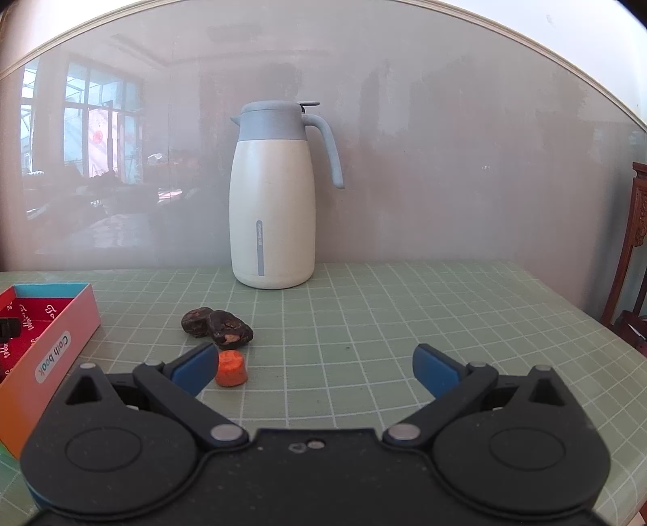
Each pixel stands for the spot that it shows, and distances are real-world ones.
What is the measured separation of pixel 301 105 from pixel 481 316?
373 mm

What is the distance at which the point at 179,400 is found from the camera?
66mm

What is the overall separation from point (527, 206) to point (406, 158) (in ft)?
1.066

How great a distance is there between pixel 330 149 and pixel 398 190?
7.22 inches

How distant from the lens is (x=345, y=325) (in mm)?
343

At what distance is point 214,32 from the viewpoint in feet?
1.247

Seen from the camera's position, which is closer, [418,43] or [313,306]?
[313,306]

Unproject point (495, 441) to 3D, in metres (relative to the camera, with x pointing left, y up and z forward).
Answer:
(-0.037, -0.035, 0.047)

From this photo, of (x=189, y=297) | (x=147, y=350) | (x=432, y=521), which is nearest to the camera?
(x=432, y=521)

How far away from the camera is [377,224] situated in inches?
20.87

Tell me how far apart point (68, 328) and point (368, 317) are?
13.70 inches

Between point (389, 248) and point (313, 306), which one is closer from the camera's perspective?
point (313, 306)

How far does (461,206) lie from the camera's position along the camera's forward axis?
533mm

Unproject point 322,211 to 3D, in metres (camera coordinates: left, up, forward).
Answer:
(-0.009, 0.107, 0.512)

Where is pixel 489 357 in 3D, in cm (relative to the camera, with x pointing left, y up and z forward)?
(-18.5, -8.9, 27.7)

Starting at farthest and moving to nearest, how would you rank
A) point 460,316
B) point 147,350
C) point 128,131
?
point 128,131
point 460,316
point 147,350

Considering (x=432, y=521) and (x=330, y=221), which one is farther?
(x=330, y=221)

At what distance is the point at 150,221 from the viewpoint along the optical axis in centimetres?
49.3

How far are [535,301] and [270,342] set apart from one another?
41.0 centimetres

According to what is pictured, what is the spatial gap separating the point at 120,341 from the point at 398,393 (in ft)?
0.981

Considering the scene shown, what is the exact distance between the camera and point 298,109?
36.0 cm

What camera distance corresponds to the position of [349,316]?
36.3 cm

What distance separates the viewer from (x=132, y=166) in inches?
17.85
